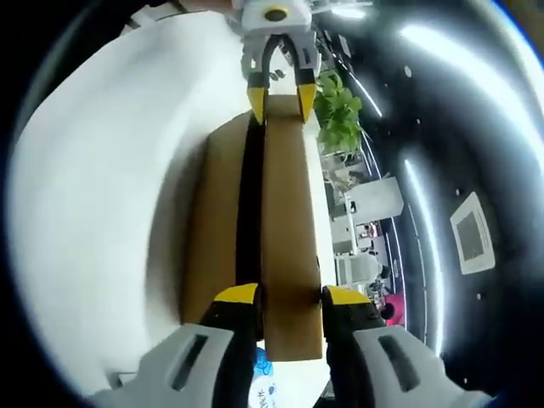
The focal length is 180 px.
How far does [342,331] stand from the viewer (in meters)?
0.060

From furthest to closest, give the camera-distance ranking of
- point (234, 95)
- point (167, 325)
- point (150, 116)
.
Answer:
point (234, 95)
point (150, 116)
point (167, 325)

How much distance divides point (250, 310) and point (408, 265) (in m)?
4.941

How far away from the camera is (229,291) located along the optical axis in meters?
0.092

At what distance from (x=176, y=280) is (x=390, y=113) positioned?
4.618m

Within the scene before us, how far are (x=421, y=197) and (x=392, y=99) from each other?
225.9cm

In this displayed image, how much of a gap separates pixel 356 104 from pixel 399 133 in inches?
145.85

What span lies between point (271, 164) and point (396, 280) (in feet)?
16.480

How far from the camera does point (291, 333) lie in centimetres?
9.1

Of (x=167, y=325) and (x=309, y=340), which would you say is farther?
(x=167, y=325)

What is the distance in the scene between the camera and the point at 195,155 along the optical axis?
22.2 centimetres

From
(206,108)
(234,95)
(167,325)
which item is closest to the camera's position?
(167,325)

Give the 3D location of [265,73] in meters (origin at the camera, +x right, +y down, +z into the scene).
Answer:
(-0.023, -0.153, 0.162)

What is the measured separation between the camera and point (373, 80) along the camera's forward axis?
330.3 cm

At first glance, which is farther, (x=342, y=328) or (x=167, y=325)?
(x=167, y=325)

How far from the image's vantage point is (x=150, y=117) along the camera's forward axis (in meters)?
0.153

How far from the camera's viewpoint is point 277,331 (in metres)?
0.092

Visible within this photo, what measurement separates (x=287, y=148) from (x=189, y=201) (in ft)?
0.454

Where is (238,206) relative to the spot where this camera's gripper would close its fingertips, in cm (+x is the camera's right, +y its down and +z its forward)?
(-5.4, -5.6, 3.0)

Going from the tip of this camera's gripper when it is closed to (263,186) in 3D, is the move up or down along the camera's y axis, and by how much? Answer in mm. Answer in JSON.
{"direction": "up", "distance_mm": 71}

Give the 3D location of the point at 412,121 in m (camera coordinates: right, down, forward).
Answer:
(2.504, -1.696, 2.558)

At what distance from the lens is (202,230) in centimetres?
17.2

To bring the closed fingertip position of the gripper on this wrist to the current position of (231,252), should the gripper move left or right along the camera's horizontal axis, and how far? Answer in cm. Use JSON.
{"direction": "left", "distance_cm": 5.6}

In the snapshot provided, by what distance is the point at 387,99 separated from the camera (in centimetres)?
314.0

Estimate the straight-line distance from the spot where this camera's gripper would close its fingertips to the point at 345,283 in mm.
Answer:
2559

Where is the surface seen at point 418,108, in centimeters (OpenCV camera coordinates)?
(243.1, -180.6, 220.8)

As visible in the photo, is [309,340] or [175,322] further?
[175,322]
